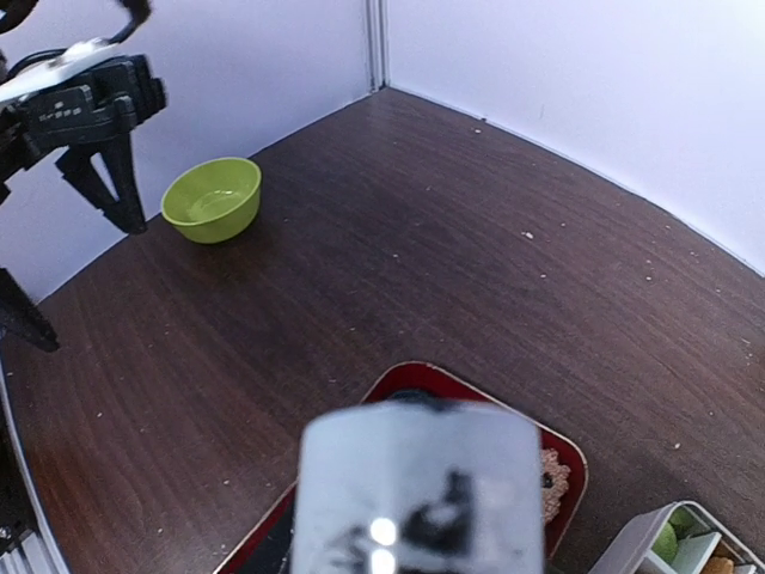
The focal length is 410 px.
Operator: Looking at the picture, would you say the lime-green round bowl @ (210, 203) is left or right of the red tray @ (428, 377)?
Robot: Left
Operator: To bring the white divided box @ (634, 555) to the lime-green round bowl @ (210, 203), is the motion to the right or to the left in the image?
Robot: Left
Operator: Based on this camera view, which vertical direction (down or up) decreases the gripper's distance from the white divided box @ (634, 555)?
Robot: Down
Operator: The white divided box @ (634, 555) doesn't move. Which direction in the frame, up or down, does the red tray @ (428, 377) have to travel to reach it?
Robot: Down
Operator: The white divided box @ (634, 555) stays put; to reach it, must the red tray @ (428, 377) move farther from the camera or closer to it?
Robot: Closer
